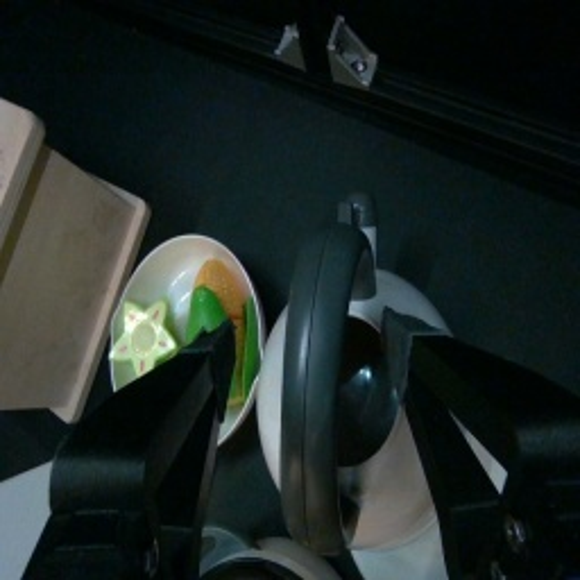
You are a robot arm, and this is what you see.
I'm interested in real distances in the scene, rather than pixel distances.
Distance, pixel column 526, row 286 to pixel column 302, row 214?
153 millimeters.
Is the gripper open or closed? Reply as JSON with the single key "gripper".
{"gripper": "open"}
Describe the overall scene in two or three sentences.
Two black gripper fingers reach over a dark surface, on either side of a white kettle-like vessel with a dark grey handle. To its left is a white oval dish holding green and orange items that look like toy food, and beyond that is a light tan, wooden-looking object. Part of another container shows at the bottom edge.
Measure the straight-line distance from pixel column 157, row 474 to pixel column 227, row 134.
259 millimeters.
Guess how far pixel column 334, row 270 is from the lens.
130 millimeters.
Straight-line distance, the spot located at column 363, row 386 to pixel column 236, row 465?
126 millimeters.
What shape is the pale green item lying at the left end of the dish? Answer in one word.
Star
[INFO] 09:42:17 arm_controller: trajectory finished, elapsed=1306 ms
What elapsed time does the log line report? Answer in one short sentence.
The log line reports an elapsed time of 1306 ms.
